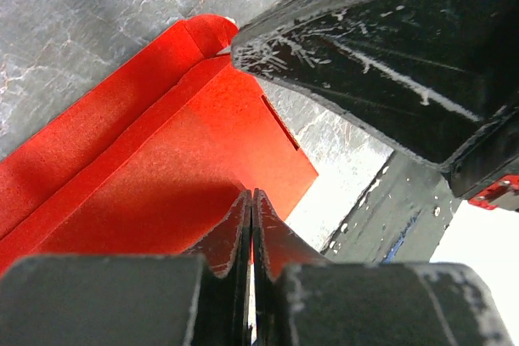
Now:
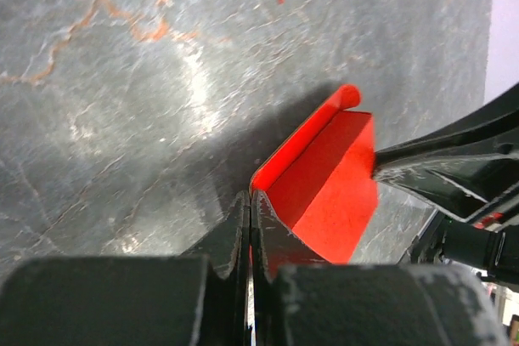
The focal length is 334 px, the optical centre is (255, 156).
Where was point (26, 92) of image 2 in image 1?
out of view
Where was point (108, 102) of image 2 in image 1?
out of view
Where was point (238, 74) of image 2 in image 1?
out of view
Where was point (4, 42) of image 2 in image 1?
out of view
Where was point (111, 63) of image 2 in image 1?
out of view
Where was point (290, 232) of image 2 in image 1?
on the gripper
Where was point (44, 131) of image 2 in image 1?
out of view
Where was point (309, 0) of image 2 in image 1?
out of view
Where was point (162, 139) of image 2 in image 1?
out of view
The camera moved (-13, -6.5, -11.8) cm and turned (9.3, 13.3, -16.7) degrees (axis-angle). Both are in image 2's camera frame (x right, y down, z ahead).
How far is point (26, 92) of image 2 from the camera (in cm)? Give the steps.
In image 1: out of view, so can't triangulate
Depth ~ 10.8 cm
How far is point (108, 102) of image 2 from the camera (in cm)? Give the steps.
In image 1: out of view, so can't triangulate
Depth ~ 12.7 cm
